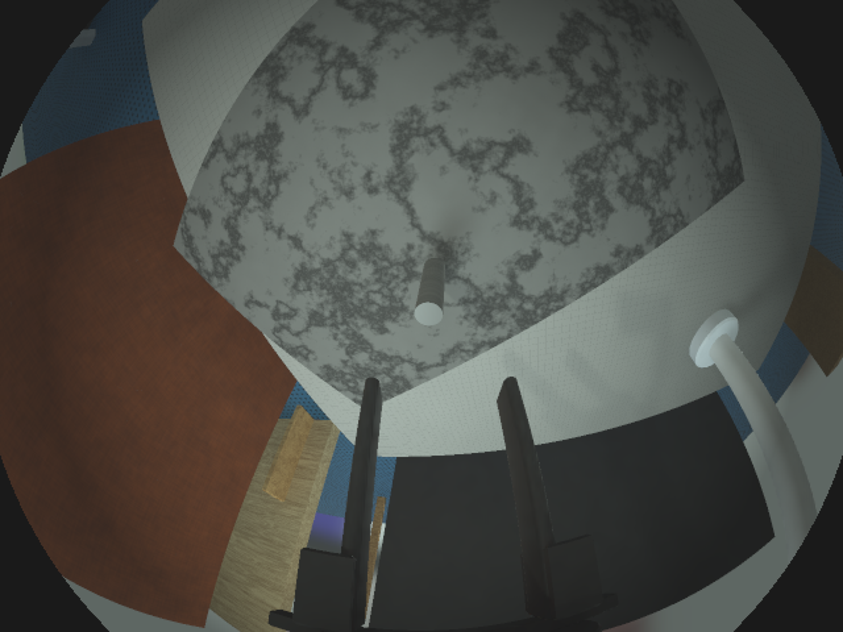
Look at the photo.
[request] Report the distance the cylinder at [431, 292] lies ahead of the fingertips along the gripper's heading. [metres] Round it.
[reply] To be level with the cylinder at [431, 292], the gripper must still advance 0.07 m.
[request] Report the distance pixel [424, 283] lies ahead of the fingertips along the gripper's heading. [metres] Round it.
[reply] To be level with pixel [424, 283], the gripper must still advance 0.09 m.
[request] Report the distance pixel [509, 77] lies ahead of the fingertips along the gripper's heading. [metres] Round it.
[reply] To be level with pixel [509, 77], the gripper must still advance 0.13 m.
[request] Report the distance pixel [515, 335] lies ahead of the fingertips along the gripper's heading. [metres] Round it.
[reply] To be level with pixel [515, 335], the gripper must still advance 0.12 m.
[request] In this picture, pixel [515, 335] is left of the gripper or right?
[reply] The lateral correction needed for pixel [515, 335] is to the right.
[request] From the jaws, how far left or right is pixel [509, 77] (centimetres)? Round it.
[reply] With respect to the gripper tips, the lateral displacement of pixel [509, 77] is 5 cm to the right.
